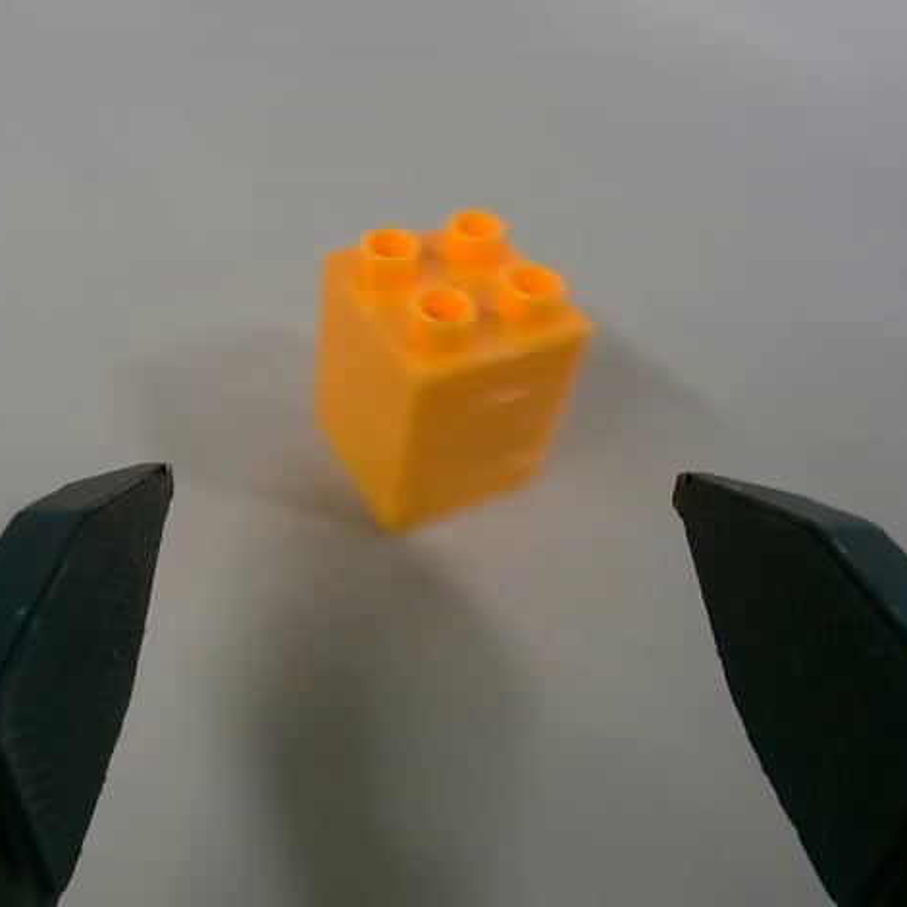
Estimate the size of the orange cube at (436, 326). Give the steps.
Actual span: about 4.9 cm
Opposite edges: (397, 229), (502, 490)
Span in pixels = sqrt((502 - 397)^2 + (490 - 229)^2) = 281 px
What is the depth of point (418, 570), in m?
0.128
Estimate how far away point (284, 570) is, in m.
0.124
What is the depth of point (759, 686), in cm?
8.0
